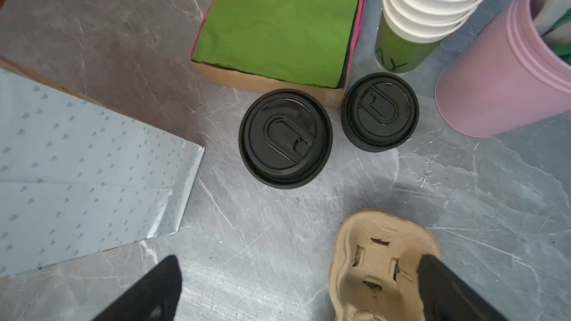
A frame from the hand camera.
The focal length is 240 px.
Horizontally, the lidded cup falls on this side of the gripper in the photo: left
Pushing the lidded cup to the napkin box at 231,76 moves it, in depth from the camera, farther
The gripper backs away from the napkin box at 231,76 by moving to the right.
Toward the lidded cup, the napkin box at 231,76 must move in the image in this vertical direction: down.
